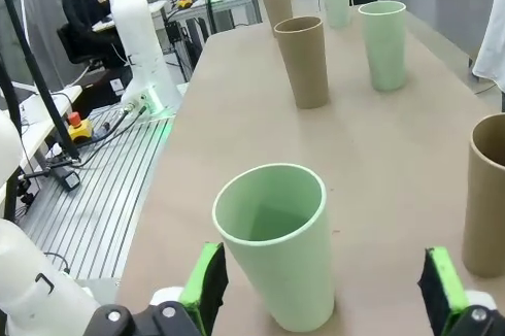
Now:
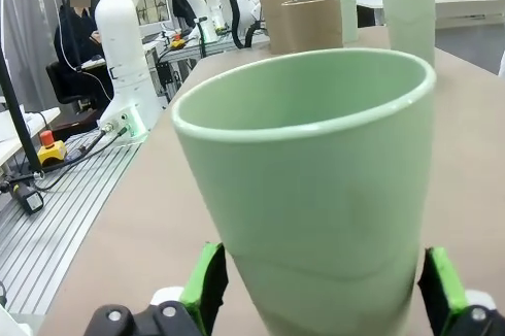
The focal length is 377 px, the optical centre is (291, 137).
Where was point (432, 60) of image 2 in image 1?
[403, 68]
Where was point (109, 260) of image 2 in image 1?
[158, 241]
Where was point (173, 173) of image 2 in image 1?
[197, 167]
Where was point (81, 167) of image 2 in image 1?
[108, 144]
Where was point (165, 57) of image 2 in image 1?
[173, 17]
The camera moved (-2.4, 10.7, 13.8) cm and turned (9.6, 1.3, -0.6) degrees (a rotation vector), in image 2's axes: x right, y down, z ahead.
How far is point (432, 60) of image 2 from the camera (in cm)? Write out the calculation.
Same point in image 1: (403, 68)
Lens distortion: too large to triangulate
Depth ~ 54.5 cm
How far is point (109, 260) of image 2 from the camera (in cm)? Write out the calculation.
Same point in image 1: (158, 241)
Lens distortion: too large to triangulate
Depth ~ 32.6 cm
